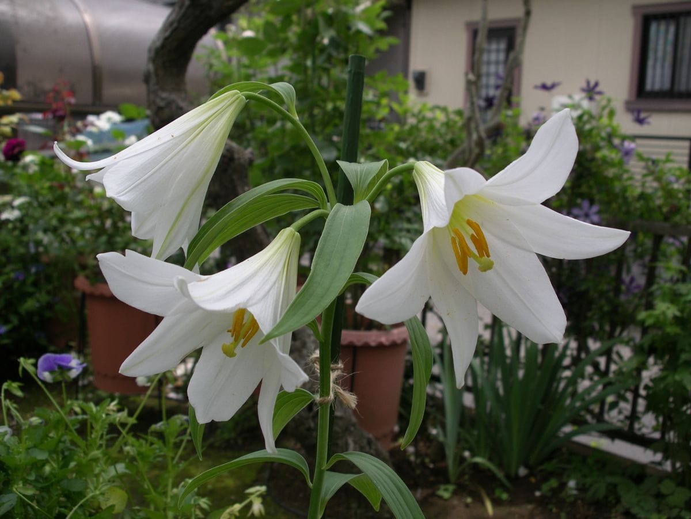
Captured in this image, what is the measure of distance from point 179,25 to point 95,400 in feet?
5.69

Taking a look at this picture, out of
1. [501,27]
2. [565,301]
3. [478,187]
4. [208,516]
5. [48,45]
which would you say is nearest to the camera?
[478,187]

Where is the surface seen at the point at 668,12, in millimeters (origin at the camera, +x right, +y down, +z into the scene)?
(3993, -3055, 7773)

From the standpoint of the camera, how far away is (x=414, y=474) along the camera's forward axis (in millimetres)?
2436

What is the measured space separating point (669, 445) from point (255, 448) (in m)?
1.57

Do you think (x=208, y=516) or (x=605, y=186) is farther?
(x=605, y=186)

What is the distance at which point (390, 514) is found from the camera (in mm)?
2076

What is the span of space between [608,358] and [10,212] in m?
2.85

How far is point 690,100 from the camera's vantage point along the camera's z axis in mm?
7656

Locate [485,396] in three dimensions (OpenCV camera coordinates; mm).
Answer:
(535, 522, 2402)

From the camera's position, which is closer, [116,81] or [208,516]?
[208,516]

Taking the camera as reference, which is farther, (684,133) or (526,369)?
(684,133)

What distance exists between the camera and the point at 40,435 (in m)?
1.22

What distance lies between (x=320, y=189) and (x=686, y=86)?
28.3ft

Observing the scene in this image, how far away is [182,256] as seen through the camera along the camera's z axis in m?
2.94

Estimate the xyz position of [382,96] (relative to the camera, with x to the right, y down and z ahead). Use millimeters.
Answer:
(176, -788, 3037)

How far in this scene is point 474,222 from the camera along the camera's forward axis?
2.62ft

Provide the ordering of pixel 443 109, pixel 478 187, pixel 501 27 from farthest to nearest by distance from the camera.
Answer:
pixel 501 27 → pixel 443 109 → pixel 478 187

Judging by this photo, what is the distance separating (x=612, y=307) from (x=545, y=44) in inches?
271

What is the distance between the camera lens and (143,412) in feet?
9.45

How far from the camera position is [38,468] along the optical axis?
1.25 metres

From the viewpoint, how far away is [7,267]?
300cm

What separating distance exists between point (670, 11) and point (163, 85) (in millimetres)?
7425
